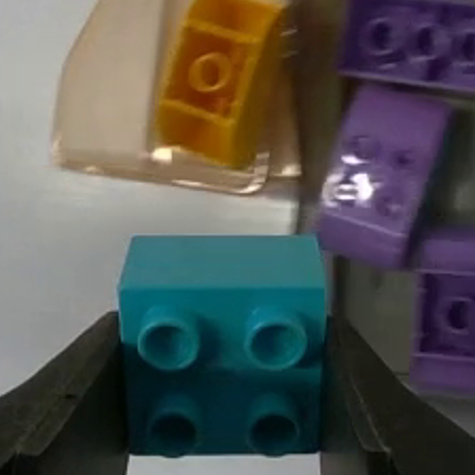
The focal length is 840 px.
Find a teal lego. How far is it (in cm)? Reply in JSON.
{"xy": [223, 312], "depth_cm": 13.0}
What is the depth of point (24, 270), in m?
0.373
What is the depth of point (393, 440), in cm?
8.9
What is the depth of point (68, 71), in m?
0.361
